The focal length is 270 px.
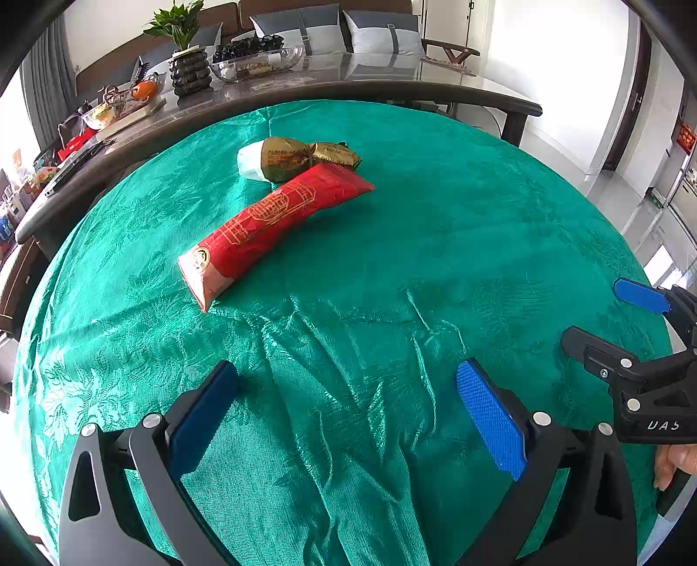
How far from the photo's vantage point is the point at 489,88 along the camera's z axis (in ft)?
1.41

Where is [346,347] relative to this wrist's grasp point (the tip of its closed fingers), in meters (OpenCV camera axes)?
(0.000, -0.010, -0.012)

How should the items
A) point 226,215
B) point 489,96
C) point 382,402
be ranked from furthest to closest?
point 489,96
point 226,215
point 382,402

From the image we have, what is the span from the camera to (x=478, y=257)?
0.501 feet

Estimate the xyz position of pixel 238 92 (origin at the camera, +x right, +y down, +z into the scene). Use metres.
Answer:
(-0.193, -0.351, 0.341)

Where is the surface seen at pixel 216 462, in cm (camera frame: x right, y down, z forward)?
(-5.5, 7.1, 8.5)

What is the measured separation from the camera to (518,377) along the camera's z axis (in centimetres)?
10.8

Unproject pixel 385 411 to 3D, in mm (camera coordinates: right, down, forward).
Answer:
(15, 48, 101)

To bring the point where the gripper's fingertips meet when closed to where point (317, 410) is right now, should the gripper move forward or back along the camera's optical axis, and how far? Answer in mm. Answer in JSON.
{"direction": "back", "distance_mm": 30}

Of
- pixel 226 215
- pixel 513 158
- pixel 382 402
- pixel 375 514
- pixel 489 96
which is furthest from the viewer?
pixel 489 96

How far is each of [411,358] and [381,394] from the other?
0.02 meters

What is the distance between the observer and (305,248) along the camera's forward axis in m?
0.15

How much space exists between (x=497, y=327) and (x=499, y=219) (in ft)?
0.32

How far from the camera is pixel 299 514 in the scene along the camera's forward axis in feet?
0.24

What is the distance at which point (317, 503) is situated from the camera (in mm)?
78

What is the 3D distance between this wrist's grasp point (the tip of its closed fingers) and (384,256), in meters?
0.06

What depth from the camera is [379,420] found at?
0.323ft

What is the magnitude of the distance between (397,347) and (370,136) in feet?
0.78

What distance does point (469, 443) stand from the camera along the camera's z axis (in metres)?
0.09

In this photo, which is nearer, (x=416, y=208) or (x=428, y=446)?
(x=428, y=446)

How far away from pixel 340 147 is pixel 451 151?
5.62 inches

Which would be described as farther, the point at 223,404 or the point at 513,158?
the point at 513,158

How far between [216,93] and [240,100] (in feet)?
0.52

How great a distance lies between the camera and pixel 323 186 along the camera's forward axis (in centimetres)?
14.8

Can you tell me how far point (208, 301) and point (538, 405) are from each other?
17.2cm

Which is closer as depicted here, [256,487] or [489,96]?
[256,487]

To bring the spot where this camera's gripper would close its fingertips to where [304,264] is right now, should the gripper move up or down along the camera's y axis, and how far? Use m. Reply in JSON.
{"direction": "up", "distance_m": 0.050}
